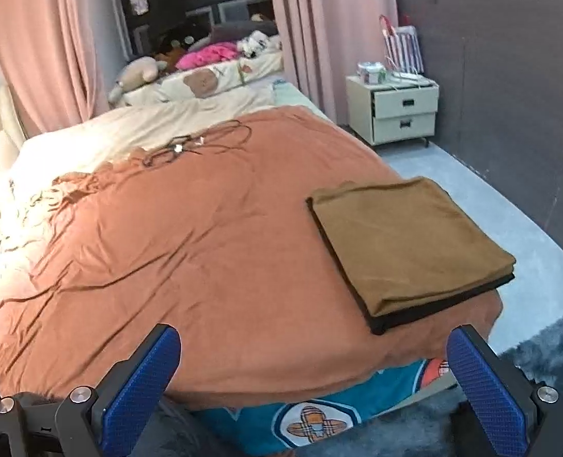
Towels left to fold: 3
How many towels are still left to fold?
There are 3 towels left to fold.
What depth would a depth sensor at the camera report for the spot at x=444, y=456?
61 centimetres
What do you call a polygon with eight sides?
An octagon
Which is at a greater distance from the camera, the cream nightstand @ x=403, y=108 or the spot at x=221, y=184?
the cream nightstand @ x=403, y=108
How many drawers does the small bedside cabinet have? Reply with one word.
Two
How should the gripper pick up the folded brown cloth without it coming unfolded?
Pinch all of its layers together at a folded edge and lift it slowly, keeping it level.
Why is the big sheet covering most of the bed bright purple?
The big sheet on the bed isn't purple; it's a rusty orange-brown.
